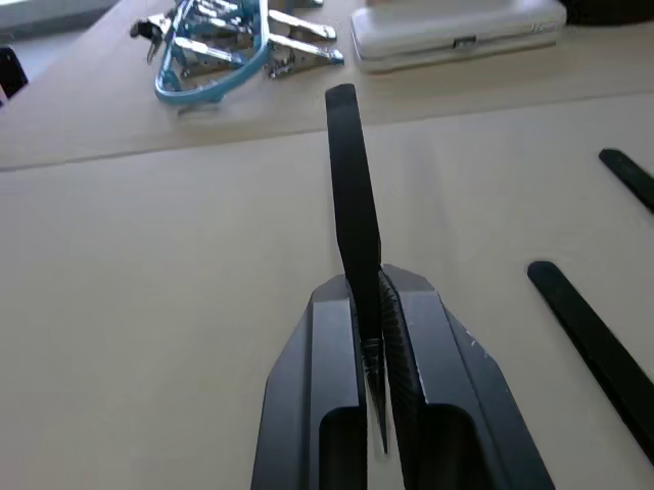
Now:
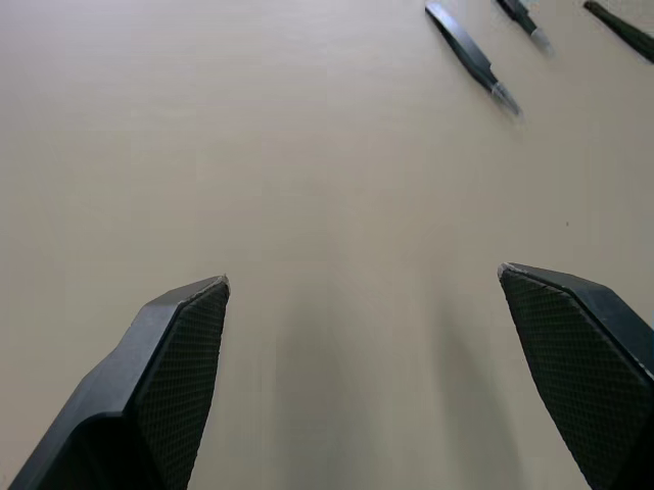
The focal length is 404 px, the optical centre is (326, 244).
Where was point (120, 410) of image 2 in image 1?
on the gripper
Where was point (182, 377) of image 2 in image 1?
on the gripper
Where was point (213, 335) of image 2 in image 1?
on the gripper
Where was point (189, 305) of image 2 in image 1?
on the gripper
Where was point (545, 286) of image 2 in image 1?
on the gripper
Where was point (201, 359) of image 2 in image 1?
on the gripper
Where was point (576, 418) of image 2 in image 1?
on the gripper
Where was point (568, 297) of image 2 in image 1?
on the gripper
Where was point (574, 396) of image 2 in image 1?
on the gripper
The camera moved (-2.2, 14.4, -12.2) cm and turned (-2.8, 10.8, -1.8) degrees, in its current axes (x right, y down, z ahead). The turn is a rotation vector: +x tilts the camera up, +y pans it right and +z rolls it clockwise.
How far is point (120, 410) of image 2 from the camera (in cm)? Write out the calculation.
In image 1: it moves with the camera, so can't triangulate
Estimated depth ≈ 5.5 cm
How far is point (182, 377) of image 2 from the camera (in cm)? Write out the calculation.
In image 1: it moves with the camera, so can't triangulate
Estimated depth ≈ 7.1 cm
